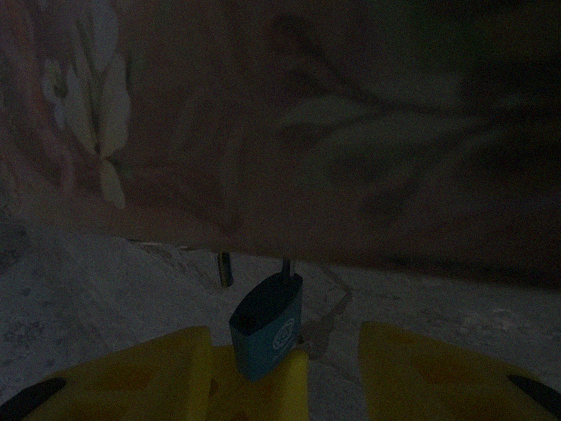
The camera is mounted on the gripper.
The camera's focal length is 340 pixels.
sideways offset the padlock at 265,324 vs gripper 0.5 centimeters to the left
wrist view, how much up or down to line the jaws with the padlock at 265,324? 0.8 centimeters up
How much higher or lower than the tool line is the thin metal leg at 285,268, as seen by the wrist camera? 1.5 centimeters up
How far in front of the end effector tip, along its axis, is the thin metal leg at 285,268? about 1.2 centimeters
